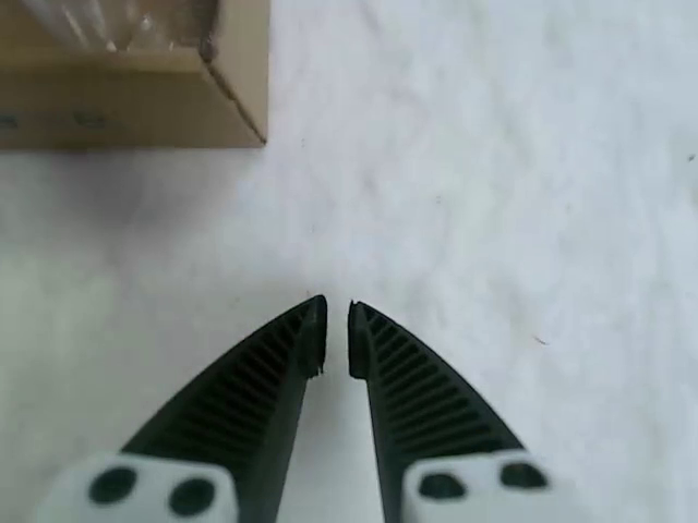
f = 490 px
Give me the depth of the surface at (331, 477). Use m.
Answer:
0.154 m
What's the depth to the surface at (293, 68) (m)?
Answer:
0.170 m
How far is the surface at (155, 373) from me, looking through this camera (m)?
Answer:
0.160 m
